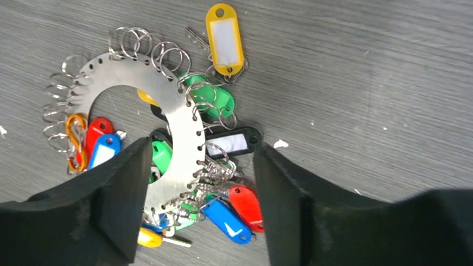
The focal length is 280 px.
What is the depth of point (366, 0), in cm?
16.6
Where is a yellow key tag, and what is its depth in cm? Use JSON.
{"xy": [223, 25], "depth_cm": 19.1}
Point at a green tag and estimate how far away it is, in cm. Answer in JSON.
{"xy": [161, 148], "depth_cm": 22.9}
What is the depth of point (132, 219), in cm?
10.7
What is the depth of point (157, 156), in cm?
23.4
